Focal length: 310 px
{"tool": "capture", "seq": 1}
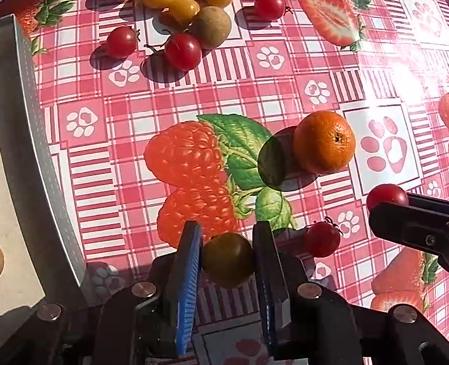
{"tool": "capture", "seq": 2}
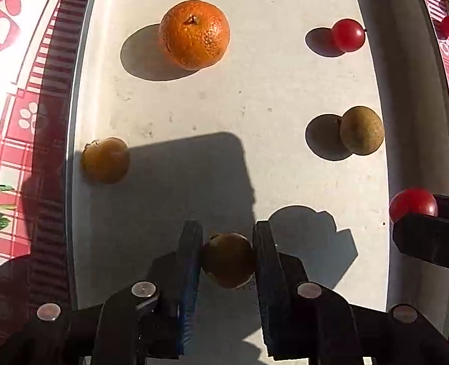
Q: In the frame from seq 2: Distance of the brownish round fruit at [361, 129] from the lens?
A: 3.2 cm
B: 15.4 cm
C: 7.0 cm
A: B
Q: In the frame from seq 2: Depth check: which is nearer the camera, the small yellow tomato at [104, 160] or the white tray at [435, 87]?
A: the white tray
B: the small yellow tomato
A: B
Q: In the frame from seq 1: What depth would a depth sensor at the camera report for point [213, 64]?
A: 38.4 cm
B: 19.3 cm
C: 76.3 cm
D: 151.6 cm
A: B
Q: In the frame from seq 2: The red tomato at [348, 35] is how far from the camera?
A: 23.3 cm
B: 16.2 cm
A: B
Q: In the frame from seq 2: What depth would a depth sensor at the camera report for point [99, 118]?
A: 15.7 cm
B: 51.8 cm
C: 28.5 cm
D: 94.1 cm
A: A
